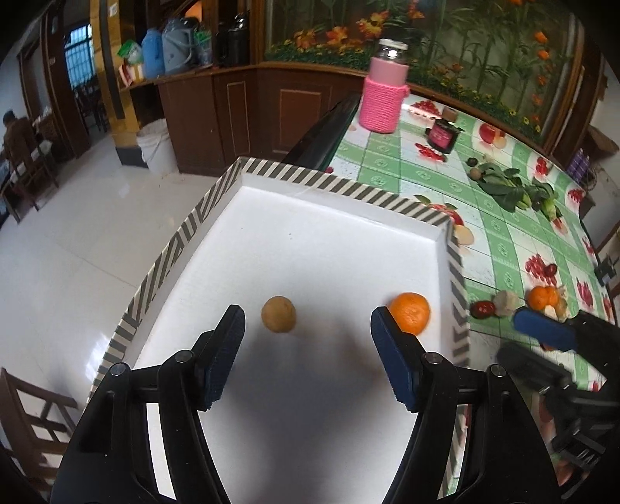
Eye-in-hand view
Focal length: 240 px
the surface at (x=109, y=259)/the surface at (x=285, y=355) closer to camera ... surface at (x=285, y=355)
the striped-rim tray at (x=341, y=185) depth beyond the longan at (x=278, y=313) (inches) ... 2.8
distance from camera to the mandarin at (x=411, y=311) (inches) ... 5.9
the surface at (x=184, y=368) camera distance (inches) ... 2.6
farther of the surface at (x=349, y=79) and the surface at (x=253, y=408) ... surface at (x=349, y=79)
the surface at (x=313, y=216) observed depth (inches) ... 9.1
distance camera to the surface at (x=381, y=235) (inches) ... 8.9
